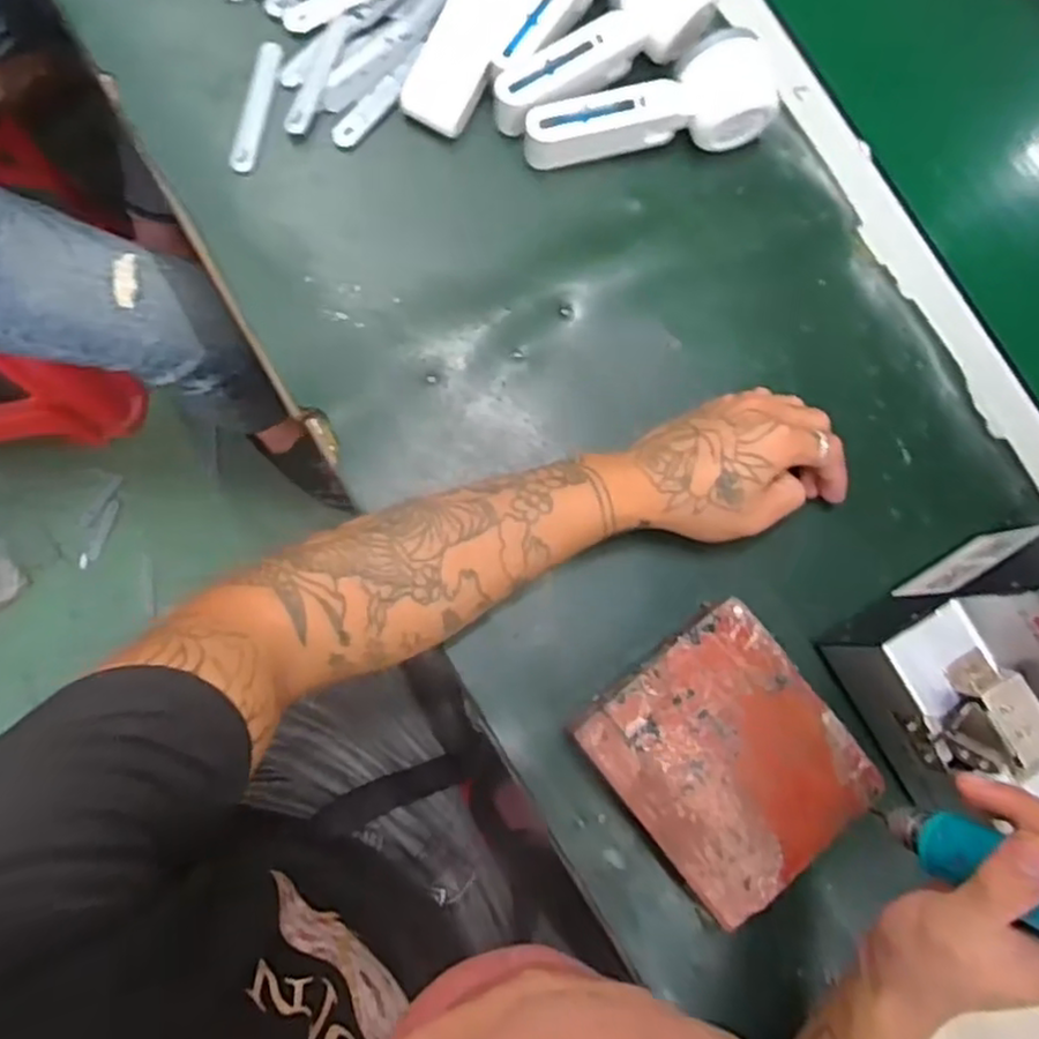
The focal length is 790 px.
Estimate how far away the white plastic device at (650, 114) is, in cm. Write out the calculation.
Endpoints: (528, 165), (771, 66)
Actual size ≈ 17.7 cm
Size in pixels = sqrt((771 - 528)^2 + (165 - 66)^2) = 262 px
Depth = focal length * actual size / size in pixels = 790 * 17.7 / 262 = 53.4 cm
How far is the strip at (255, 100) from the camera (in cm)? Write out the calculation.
Endpoints: (272, 42), (239, 174)
Actual size ≈ 9.0 cm
Size in pixels = sqrt((272 - 239)^2 + (174 - 42)^2) = 136 px
Depth = focal length * actual size / size in pixels = 790 * 9.0 / 136 = 52.3 cm
